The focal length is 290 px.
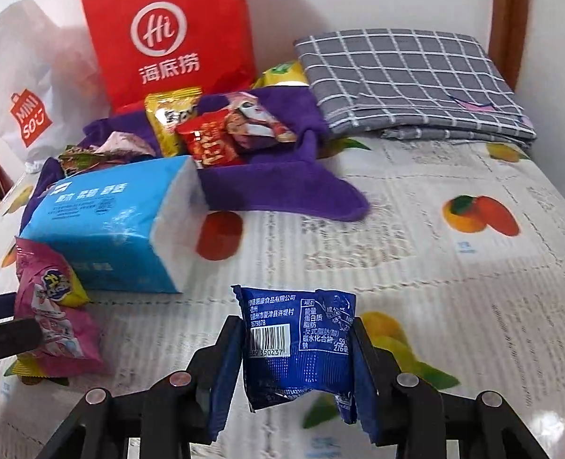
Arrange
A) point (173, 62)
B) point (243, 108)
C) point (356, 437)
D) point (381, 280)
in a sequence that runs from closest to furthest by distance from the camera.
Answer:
point (356, 437), point (381, 280), point (243, 108), point (173, 62)

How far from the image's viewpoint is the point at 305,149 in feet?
0.792

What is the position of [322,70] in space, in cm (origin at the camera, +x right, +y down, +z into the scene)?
(5.0, -21.1, 34.2)

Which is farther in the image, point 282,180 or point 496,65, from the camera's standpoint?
point 496,65

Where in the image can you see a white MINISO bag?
(29, 118)

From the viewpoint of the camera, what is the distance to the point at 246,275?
7.62 inches

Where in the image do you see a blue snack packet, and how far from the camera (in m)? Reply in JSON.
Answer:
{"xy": [303, 349], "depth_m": 0.092}

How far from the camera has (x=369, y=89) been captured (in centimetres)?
32.8

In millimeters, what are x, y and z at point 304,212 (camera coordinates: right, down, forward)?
(17, -14, 229)

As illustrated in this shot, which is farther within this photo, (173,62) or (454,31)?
(454,31)

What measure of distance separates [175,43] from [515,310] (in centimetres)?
47.1

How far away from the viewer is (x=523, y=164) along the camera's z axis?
269 mm

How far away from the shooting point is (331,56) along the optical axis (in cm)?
36.9

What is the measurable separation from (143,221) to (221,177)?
8.4 centimetres

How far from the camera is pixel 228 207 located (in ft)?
0.794

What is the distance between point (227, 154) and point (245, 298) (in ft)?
0.623

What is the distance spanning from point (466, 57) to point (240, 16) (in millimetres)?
366

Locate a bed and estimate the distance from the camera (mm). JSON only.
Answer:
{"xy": [454, 232], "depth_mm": 201}

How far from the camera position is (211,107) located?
0.379 m

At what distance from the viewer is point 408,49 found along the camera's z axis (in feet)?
1.198
